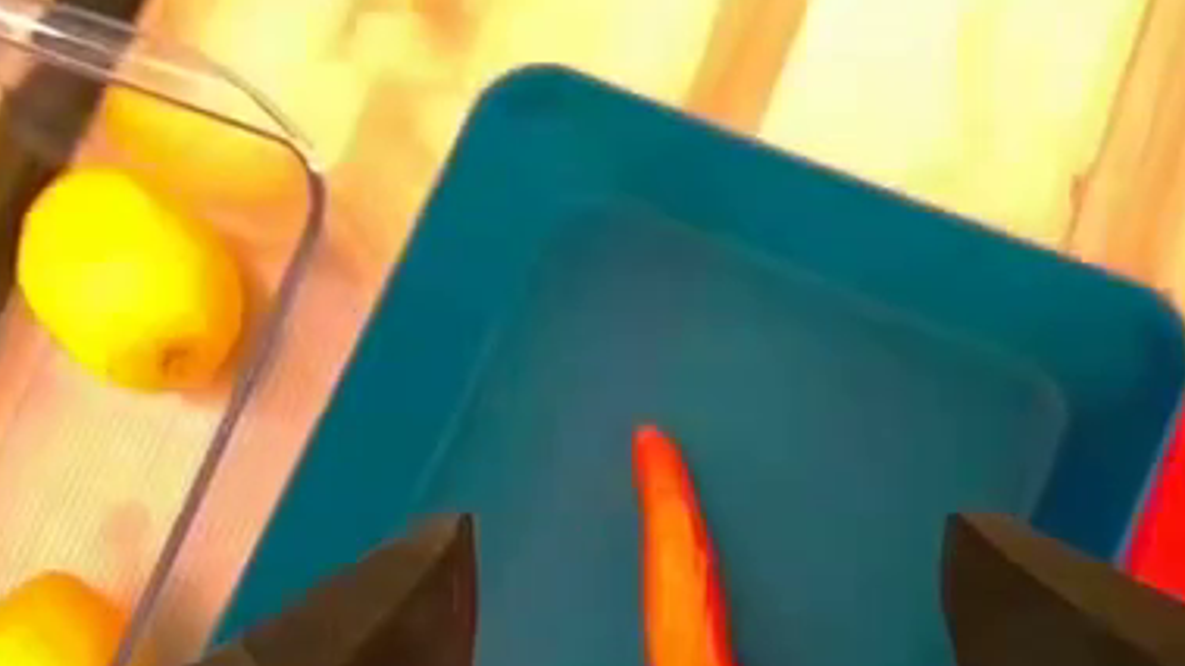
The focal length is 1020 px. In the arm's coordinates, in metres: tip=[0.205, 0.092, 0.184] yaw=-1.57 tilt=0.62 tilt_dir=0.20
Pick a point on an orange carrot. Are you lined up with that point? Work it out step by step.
Orange carrot: pixel (683, 658)
Going straight down, the gripper lands at: (746, 621)
Gap right in the picture ~ -0.017 m
Gap up in the picture ~ -0.010 m
Picture right, in the arm's axes = (cos(yaw), sin(yaw)) = (cos(-1.57), sin(-1.57)) = (0.001, -1.000)
Picture up, in the arm's axes = (-sin(yaw), cos(yaw)) = (1.000, 0.001)
Move = gap right * picture right + gap up * picture up = -0.017 * (0.001, -1.000) + (-0.010) * (1.000, 0.001) = (-0.010, 0.017) m
New position = tip + move = (0.205, 0.092) + (-0.010, 0.017) = (0.195, 0.109) m
Distance to move = sqrt((-0.010)**2 + 0.017**2) = 0.01972 m
Lined up (within 0.02 m)? 0.01972 < 0.02, so yes
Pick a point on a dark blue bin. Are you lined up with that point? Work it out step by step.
Dark blue bin: pixel (861, 376)
Going straight down, the gripper lands at: (746, 621)
Gap right in the picture ~ 0.036 m
Gap up in the picture ~ 0.071 m
Picture right, in the arm's axes = (cos(yaw), sin(yaw)) = (cos(-1.57), sin(-1.57)) = (0.001, -1.000)
Picture up, in the arm's axes = (-sin(yaw), cos(yaw)) = (1.000, 0.001)
Move = gap right * picture right + gap up * picture up = 0.036 * (0.001, -1.000) + 0.071 * (1.000, 0.001) = (0.071, -0.036) m
New position = tip + move = (0.205, 0.092) + (0.071, -0.036) = (0.276, 0.056) m
Distance to move = sqrt(0.071**2 + (-0.036)**2) = 0.080 m
Lined up (within 0.02 m)? 0.080 >= 0.02, so no
